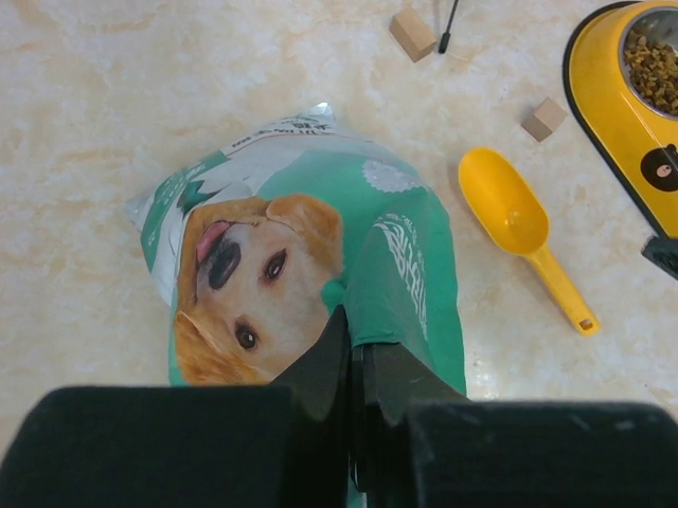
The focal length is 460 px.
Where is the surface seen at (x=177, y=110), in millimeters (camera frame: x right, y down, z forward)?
(-170, -151, 490)

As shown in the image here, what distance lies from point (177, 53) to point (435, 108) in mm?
289

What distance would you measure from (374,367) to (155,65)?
505 millimetres

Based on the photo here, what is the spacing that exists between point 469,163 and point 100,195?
14.97 inches

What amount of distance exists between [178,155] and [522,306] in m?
0.40

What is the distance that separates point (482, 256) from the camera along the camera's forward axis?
19.32 inches

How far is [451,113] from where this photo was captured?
512 mm

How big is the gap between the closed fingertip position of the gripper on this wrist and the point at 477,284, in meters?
0.37

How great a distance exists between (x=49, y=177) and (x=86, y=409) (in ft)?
1.71

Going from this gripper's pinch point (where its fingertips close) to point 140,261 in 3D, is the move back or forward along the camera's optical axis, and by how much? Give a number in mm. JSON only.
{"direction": "forward", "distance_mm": 315}

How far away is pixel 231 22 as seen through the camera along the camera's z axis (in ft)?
1.67

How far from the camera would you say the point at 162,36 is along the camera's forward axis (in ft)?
1.64

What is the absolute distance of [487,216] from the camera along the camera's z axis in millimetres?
478

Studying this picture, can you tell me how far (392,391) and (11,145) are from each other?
536mm

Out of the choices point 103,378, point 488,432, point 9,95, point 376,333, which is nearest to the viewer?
point 488,432

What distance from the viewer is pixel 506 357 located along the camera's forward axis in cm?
47.7

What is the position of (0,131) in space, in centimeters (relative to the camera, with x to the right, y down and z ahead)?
(-34.1, -12.3, 47.3)

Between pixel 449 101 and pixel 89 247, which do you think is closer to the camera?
pixel 89 247

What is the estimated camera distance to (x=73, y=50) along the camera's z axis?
0.49 m

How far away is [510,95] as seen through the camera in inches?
20.51

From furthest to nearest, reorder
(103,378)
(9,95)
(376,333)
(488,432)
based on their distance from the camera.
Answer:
(9,95)
(103,378)
(376,333)
(488,432)

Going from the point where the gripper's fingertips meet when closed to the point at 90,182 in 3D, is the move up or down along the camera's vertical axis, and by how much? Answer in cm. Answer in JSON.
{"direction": "up", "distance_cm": 9.2}

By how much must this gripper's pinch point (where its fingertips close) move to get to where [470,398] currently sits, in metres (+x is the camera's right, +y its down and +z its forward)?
(0.003, -0.009, -0.116)

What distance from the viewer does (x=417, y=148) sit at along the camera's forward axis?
0.50m

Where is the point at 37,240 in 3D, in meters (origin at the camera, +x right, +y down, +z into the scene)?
(-0.296, -0.013, 0.460)

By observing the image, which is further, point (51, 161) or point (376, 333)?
point (51, 161)

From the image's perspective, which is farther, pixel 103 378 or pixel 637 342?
pixel 637 342
